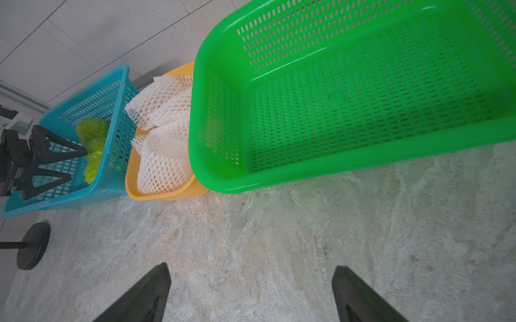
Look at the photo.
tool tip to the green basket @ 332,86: 28.4 cm
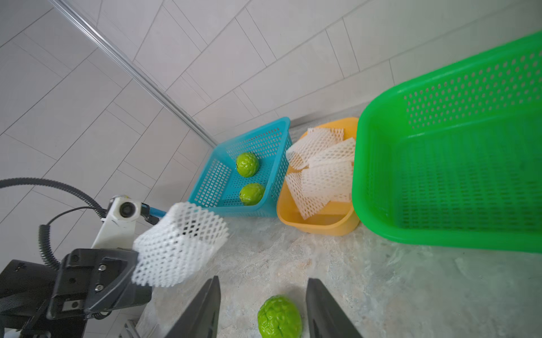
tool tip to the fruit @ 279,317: 26.9 cm
